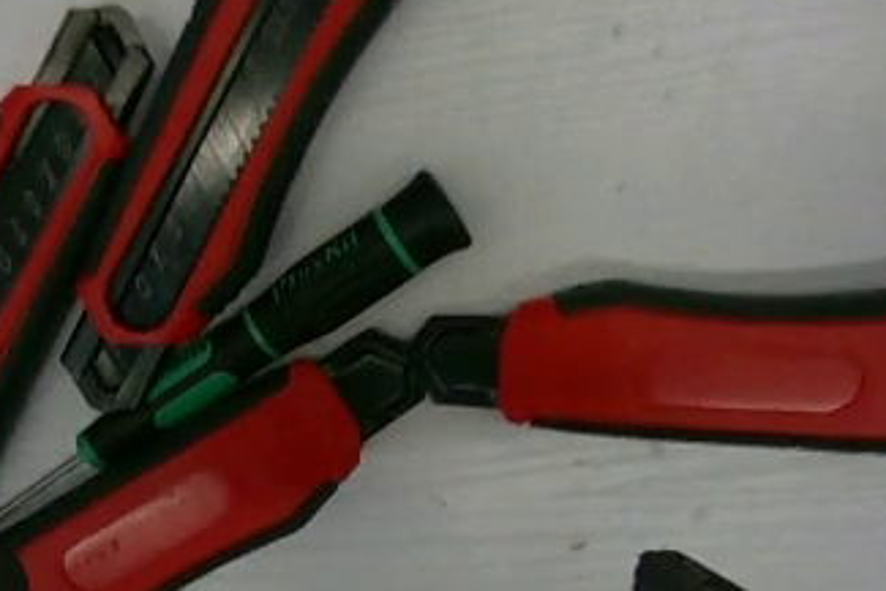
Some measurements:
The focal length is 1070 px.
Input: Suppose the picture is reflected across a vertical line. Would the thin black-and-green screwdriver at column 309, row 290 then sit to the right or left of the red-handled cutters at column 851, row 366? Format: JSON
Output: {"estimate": "right"}
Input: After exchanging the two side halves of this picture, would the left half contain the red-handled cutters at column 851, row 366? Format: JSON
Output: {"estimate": "yes"}
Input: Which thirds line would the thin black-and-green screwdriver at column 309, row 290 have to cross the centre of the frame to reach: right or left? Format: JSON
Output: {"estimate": "right"}
